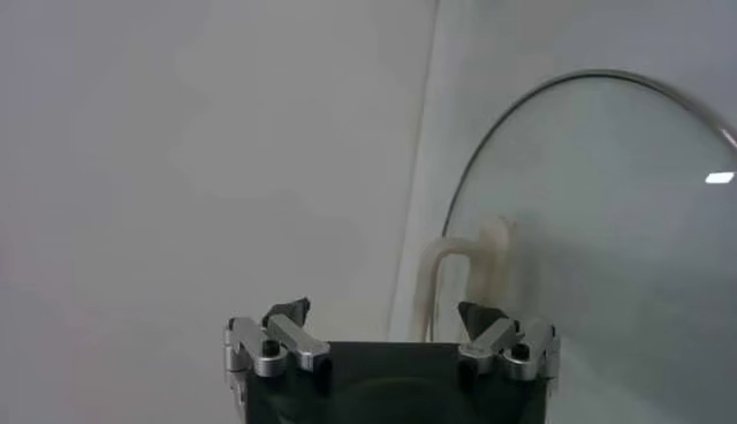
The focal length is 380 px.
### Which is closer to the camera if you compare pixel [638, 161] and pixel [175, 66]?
pixel [638, 161]

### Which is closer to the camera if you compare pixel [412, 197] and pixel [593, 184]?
pixel [593, 184]

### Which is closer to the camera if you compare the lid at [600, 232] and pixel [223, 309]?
the lid at [600, 232]

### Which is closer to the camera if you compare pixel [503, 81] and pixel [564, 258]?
pixel [564, 258]

